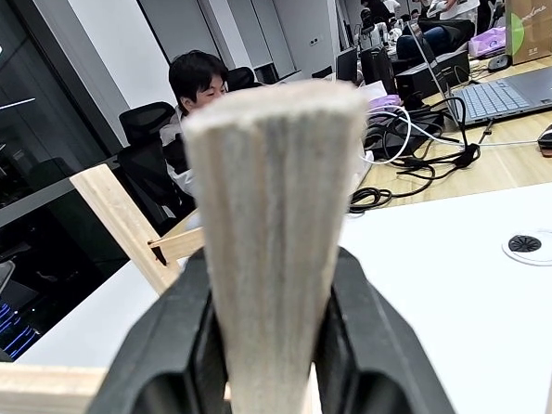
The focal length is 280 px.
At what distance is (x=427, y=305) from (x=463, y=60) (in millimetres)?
1055

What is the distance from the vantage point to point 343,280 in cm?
6.8

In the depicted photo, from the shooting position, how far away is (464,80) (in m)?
0.996

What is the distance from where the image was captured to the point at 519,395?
0.179 metres

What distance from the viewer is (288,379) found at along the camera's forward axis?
73mm

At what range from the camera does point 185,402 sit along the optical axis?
0.175 ft

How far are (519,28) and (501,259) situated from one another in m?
1.006

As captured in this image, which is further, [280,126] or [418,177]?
[418,177]

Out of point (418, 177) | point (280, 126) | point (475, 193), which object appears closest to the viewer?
point (280, 126)

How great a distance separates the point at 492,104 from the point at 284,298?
0.807m

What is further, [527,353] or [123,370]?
[527,353]

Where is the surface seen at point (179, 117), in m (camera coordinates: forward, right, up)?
(1.103, -0.370, 0.341)

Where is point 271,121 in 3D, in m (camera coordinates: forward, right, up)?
(0.046, -0.001, 0.014)

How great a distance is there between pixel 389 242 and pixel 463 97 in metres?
0.648

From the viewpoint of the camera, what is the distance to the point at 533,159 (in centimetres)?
43.4

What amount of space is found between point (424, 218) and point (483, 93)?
57.5cm

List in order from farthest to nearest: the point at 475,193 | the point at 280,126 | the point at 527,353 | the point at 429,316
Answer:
1. the point at 475,193
2. the point at 429,316
3. the point at 527,353
4. the point at 280,126

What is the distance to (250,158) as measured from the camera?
4.8 centimetres

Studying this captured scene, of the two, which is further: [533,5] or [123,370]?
[533,5]

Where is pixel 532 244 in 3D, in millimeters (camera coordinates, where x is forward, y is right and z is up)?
(287, 260, -38)

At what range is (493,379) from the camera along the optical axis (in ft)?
0.635

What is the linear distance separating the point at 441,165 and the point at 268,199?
56.2cm

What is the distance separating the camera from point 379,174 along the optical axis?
58.6cm
